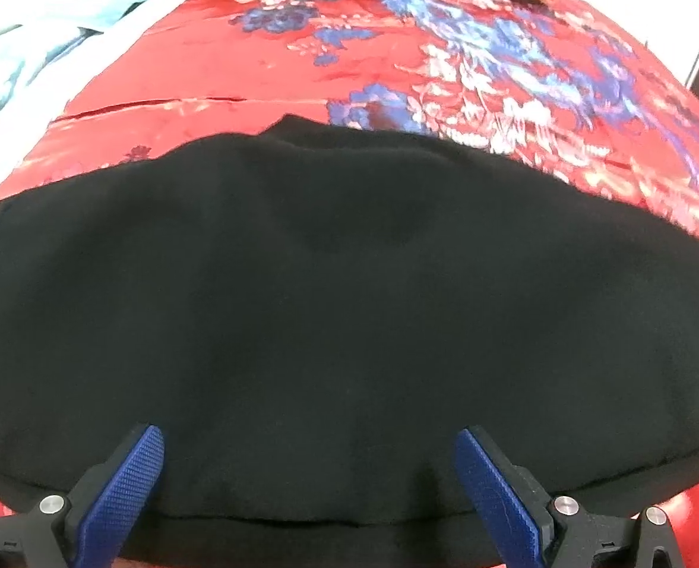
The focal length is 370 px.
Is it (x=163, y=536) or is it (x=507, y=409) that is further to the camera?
(x=507, y=409)

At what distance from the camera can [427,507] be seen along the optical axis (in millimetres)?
116

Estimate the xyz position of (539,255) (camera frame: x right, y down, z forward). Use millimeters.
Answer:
(96, -16, 167)

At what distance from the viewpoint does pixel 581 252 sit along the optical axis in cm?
17.1

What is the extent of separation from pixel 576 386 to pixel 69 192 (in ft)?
0.870

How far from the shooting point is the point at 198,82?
0.321 m

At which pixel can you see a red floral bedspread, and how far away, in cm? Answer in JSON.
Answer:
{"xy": [430, 85], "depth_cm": 31.4}

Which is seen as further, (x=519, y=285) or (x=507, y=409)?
(x=519, y=285)

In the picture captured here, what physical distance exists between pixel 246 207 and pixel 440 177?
9.9 centimetres

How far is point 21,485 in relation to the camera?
93 mm

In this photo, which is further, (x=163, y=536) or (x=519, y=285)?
(x=519, y=285)

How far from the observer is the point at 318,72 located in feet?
1.077

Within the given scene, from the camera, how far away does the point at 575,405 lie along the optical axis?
0.445 ft

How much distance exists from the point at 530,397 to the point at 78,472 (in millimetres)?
189

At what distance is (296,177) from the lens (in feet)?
0.551

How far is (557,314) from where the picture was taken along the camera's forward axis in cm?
15.7

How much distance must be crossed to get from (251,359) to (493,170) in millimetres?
166

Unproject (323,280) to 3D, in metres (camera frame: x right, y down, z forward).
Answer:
(-0.010, -0.001, 0.151)
